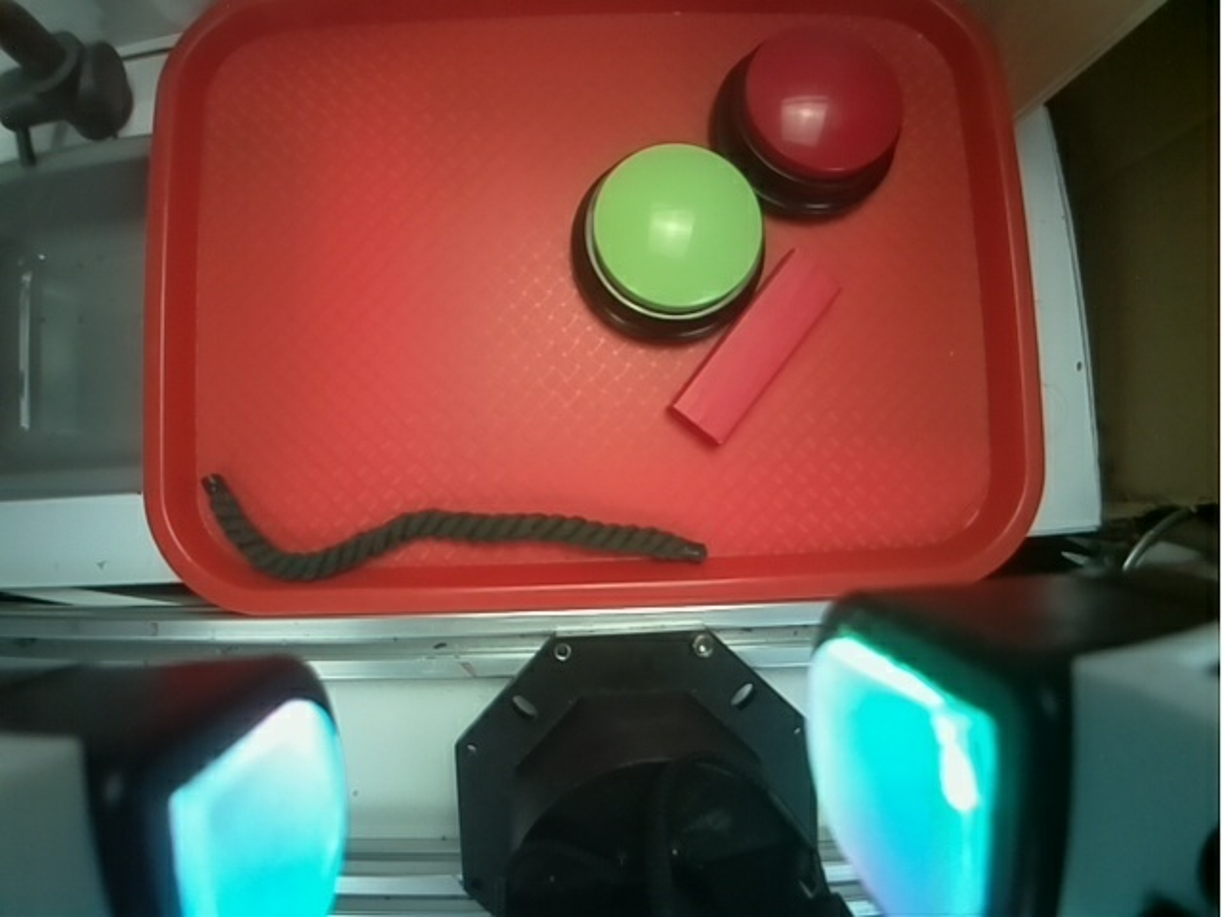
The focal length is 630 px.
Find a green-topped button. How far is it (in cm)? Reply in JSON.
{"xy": [673, 230], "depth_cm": 27.2}
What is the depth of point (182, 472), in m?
0.295
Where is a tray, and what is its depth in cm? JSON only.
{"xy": [382, 287], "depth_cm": 30.6}
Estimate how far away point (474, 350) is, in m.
0.305
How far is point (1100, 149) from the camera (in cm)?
29.9
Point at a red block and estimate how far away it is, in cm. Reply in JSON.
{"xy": [757, 346], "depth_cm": 29.2}
